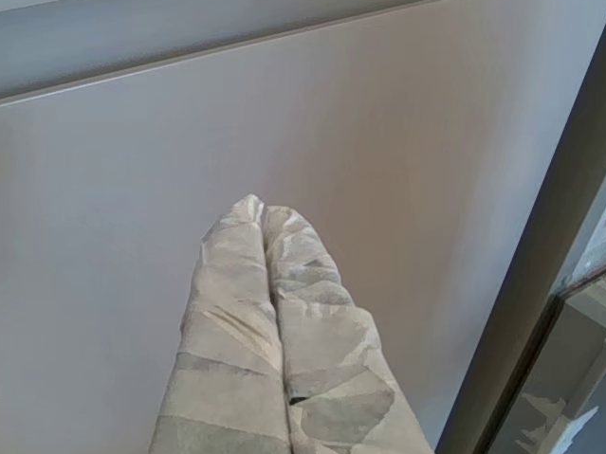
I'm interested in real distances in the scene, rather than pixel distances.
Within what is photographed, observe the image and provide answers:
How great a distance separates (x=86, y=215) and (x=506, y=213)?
342 millimetres

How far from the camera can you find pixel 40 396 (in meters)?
0.295

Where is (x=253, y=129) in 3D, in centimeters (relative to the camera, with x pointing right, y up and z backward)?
(-2.4, 4.6, -29.4)

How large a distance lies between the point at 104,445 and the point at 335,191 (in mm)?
202

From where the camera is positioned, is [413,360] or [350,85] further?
[413,360]

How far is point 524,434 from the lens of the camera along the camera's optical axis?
2.191 feet

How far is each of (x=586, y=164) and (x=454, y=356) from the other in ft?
0.656

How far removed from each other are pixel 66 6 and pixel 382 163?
20.8 centimetres

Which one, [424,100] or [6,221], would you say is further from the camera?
[424,100]

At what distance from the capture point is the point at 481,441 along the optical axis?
718 mm

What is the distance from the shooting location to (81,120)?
233 millimetres

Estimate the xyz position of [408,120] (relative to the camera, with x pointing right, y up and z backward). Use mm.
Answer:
(57, 59, -362)

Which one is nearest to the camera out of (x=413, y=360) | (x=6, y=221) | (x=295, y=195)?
(x=6, y=221)

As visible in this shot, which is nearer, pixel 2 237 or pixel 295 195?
pixel 2 237

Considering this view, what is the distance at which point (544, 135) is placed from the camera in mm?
461

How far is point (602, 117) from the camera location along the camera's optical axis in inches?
19.44

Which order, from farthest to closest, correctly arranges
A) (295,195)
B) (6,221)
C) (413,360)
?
(413,360)
(295,195)
(6,221)

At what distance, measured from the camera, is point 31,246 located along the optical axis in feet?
0.814

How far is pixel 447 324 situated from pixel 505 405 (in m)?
0.202

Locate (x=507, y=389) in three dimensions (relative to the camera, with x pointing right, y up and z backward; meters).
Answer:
(0.207, -0.168, -0.666)

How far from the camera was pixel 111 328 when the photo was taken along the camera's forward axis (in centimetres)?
30.2

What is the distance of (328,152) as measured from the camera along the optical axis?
33.6cm

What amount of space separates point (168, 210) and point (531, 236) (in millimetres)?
387
